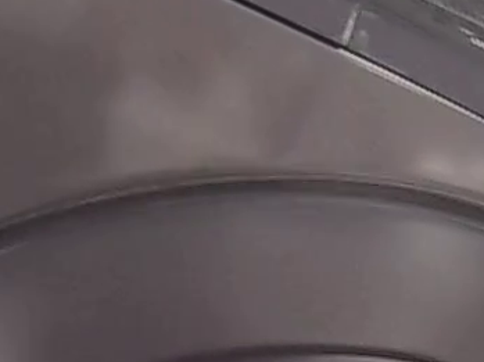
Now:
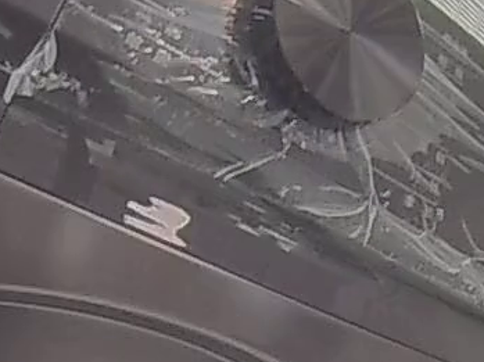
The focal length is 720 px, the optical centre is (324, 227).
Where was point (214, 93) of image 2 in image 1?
out of view
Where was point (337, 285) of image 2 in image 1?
out of view
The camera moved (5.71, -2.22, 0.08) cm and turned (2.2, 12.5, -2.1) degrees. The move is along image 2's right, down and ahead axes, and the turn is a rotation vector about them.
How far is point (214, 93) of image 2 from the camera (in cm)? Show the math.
Same point in image 1: out of view, so can't triangulate
Depth ≈ 20.4 cm
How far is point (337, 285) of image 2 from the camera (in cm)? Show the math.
Same point in image 1: out of view, so can't triangulate
Depth ≈ 24.4 cm
